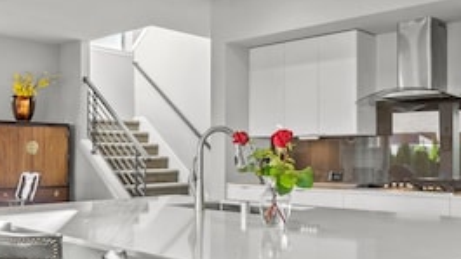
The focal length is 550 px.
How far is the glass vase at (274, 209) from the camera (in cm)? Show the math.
Endpoints: (275, 184), (268, 226)
Actual size ≈ 18.2 cm
Apparent size = √((275 − 268)² + (226 − 184)²) = 43 px
Distance = focal length × actual size ÷ apparent size = 550 × 18.2 ÷ 43 = 232.8 cm
